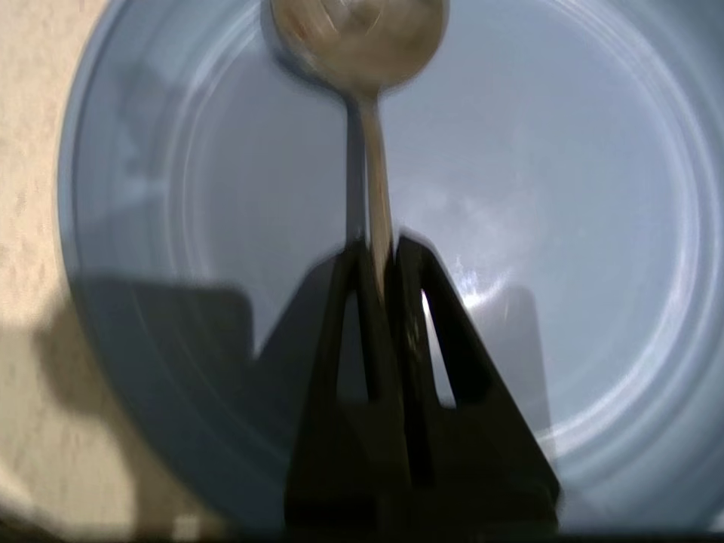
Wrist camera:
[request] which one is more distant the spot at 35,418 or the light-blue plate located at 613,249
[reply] The light-blue plate located at 613,249
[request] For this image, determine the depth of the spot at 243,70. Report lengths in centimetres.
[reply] About 13.5 cm
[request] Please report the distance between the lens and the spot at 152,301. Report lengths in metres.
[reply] About 0.121 m
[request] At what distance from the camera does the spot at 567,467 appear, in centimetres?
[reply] About 12.9 cm
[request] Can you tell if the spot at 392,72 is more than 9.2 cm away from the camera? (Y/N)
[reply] Y
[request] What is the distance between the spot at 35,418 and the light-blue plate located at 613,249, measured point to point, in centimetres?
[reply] About 16.3 cm
